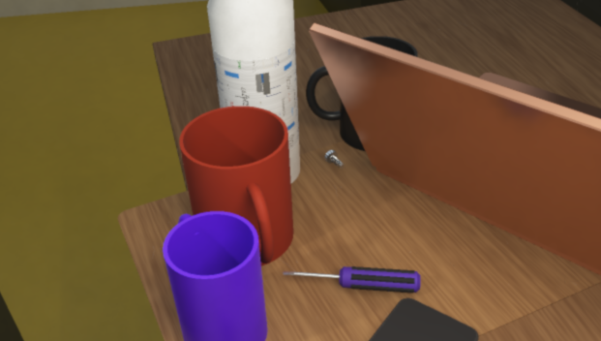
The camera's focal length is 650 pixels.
Distance between the mug located at (x=245, y=183) and point (x=345, y=137) please Answer: The distance is about 22.5 cm.
Let me check the distance from the laptop located at (x=522, y=160) to point (x=112, y=295). Answer: Looks like 147.1 cm.
Measure how far the screwdriver located at (x=373, y=279) and point (x=214, y=296) are from each other. Answer: 15.3 cm
At what distance from the camera does the laptop located at (x=522, y=160) appear? Answer: Looks like 47.4 cm.
does the screwdriver located at (x=373, y=279) sit closer to the lens than point (x=345, y=137) does
Reply YES or NO. Answer: YES
Quick one: point (x=208, y=231) or point (x=112, y=295), which is farther out from the camera? Answer: It's point (x=112, y=295).
